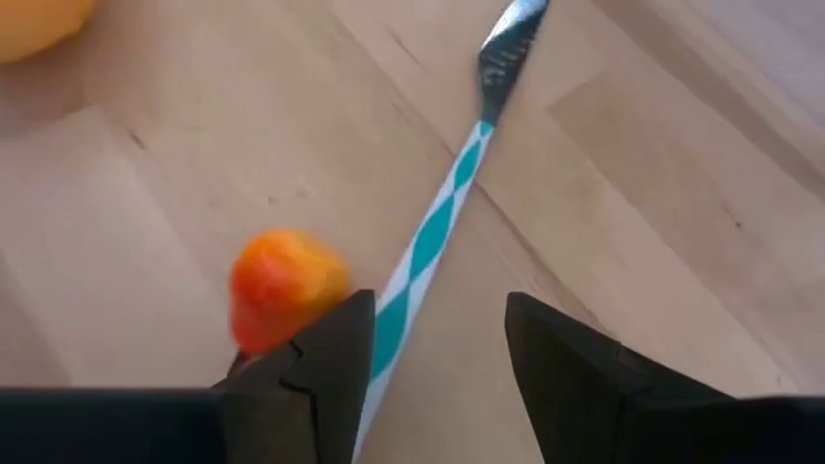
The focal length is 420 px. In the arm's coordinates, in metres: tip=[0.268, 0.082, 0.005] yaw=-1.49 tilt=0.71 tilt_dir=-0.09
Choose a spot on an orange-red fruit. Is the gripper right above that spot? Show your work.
Orange-red fruit: pixel (279, 290)
Going straight down, the gripper lands at: (432, 318)
Error right in the picture ~ -0.044 m
Error up in the picture ~ 0.003 m
Picture right, in the arm's axes = (cos(yaw), sin(yaw)) = (cos(-1.49), sin(-1.49)) = (0.081, -0.997)
Picture up, in the arm's axes = (-sin(yaw), cos(yaw)) = (0.997, 0.081)
Move = error right * picture right + error up * picture up = -0.044 * (0.081, -0.997) + 0.003 * (0.997, 0.081) = (-0.001, 0.044) m
Goal = tip + move = (0.268, 0.082) + (-0.001, 0.044) = (0.267, 0.126) m
Distance to move = sqrt((-0.001)**2 + 0.044**2) = 0.044 m
Lined up (within 0.02 m)? 0.044 >= 0.02, so no
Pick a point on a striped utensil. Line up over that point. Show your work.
Striped utensil: pixel (432, 239)
Going straight down, the gripper lands at: (432, 318)
Error right in the picture ~ 0.000 m
Error up in the picture ~ 0.026 m
Picture right, in the arm's axes = (cos(yaw), sin(yaw)) = (cos(-1.49), sin(-1.49)) = (0.081, -0.997)
Picture up, in the arm's axes = (-sin(yaw), cos(yaw)) = (0.997, 0.081)
Move = error right * picture right + error up * picture up = 0.000 * (0.081, -0.997) + 0.026 * (0.997, 0.081) = (0.026, 0.002) m
Goal = tip + move = (0.268, 0.082) + (0.026, 0.002) = (0.294, 0.084) m
Distance to move = sqrt(0.026**2 + 0.002**2) = 0.026 m
Lined up already (within 0.02 m)? 0.026 >= 0.02, so no
